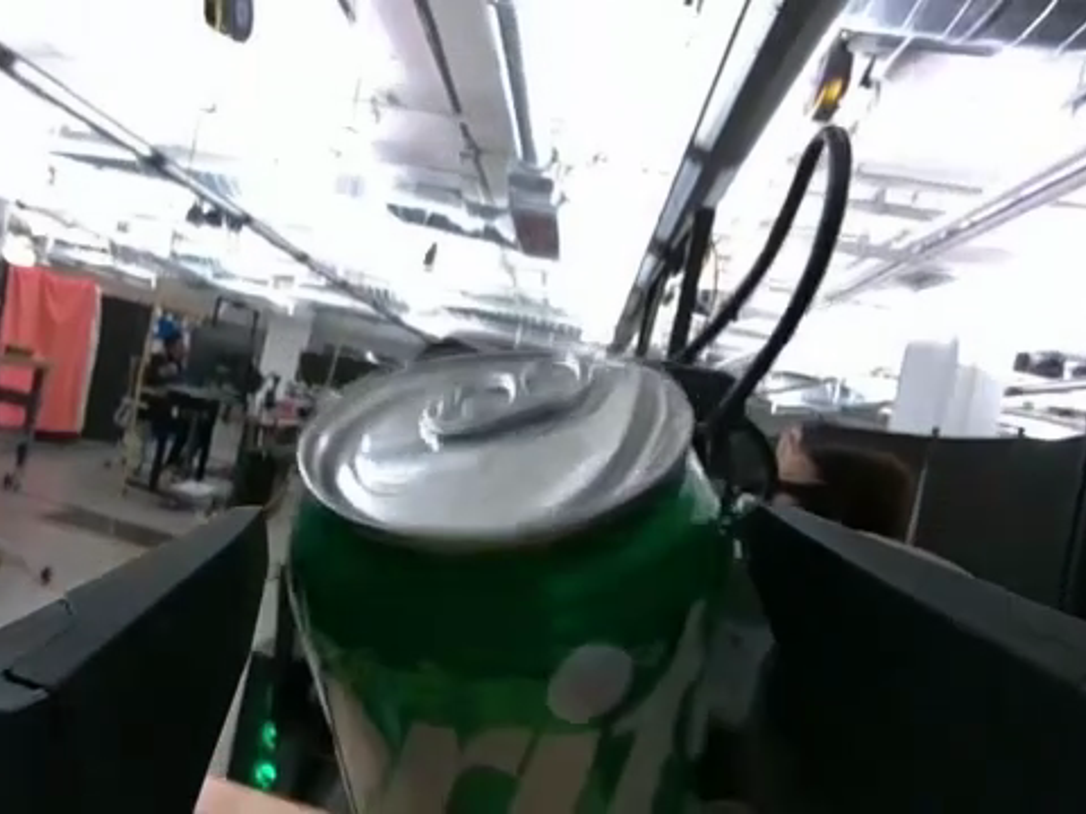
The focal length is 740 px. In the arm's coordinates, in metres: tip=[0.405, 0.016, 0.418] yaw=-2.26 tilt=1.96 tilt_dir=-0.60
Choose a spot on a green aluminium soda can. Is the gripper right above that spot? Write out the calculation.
Green aluminium soda can: pixel (512, 543)
Spot straight below the gripper: (515, 540)
Offset right in the image ≈ -0.002 m
Offset up in the image ≈ -0.018 m
Image right, in the arm's axes = (cos(yaw), sin(yaw)) = (cos(-2.26), sin(-2.26)) = (-0.636, -0.772)
Image up, in the arm's axes = (-sin(yaw), cos(yaw)) = (0.772, -0.636)
Move = offset right × image right + offset up × image up = -0.002 × (-0.636, -0.772) + (-0.018) × (0.772, -0.636) = (-0.013, 0.013) m
Goal = tip + move = (0.405, 0.016) + (-0.013, 0.013) = (0.392, 0.029) m
Length of the move = √((-0.013)² + 0.013²) = 0.018 m
Lined up (within 0.02 m)? 0.018 < 0.02, so yes
